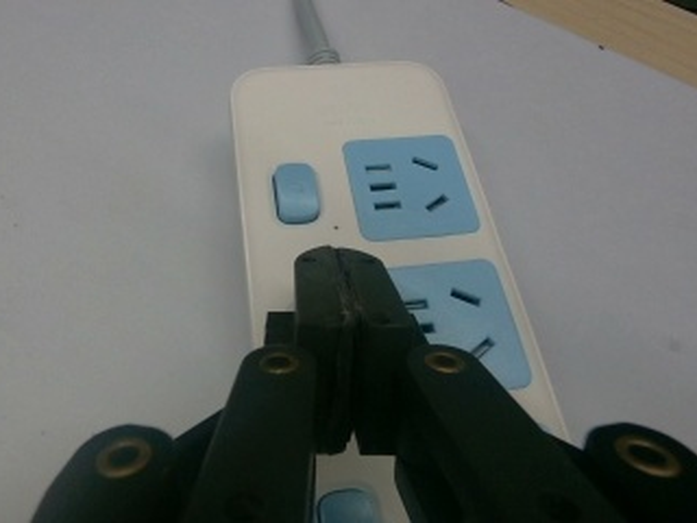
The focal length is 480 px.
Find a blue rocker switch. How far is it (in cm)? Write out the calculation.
Position in the image: (292, 192)
Edge pixels: (275, 193), (319, 193)
Apparent span = 319 - 275 = 44 px
Real span ≈ 1.2 cm
Distance = focal length · real span / apparent span = 480 · 1.2 / 44 = 13.1 cm
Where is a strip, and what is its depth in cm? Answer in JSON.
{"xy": [377, 107], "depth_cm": 14.8}
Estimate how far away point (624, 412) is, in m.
0.14
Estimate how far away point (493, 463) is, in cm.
5.3
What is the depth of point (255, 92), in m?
0.15
